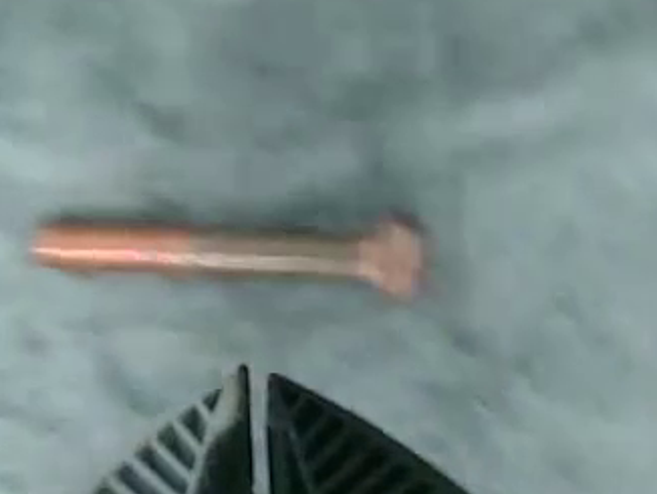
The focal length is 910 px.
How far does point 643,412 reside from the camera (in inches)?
7.17

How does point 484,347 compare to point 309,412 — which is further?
point 484,347

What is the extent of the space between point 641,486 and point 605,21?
9.4 cm

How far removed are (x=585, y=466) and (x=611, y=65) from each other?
0.080 m

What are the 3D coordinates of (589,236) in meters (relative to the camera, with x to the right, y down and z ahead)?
(0.052, -0.002, 0.179)

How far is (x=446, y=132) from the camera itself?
0.589 feet

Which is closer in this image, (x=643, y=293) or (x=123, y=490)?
(x=123, y=490)

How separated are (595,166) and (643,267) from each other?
0.073 feet

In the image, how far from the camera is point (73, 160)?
182 mm

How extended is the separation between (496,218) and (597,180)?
21 millimetres

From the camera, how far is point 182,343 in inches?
7.23

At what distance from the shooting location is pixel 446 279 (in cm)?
18.1

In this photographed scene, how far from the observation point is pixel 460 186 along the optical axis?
0.589 ft

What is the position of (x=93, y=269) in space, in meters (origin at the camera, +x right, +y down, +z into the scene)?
(-0.046, 0.004, 0.181)

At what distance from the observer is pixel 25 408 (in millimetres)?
185

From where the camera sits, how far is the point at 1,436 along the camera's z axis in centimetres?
18.5

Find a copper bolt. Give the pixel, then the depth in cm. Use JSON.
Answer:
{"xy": [220, 249], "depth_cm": 18.0}
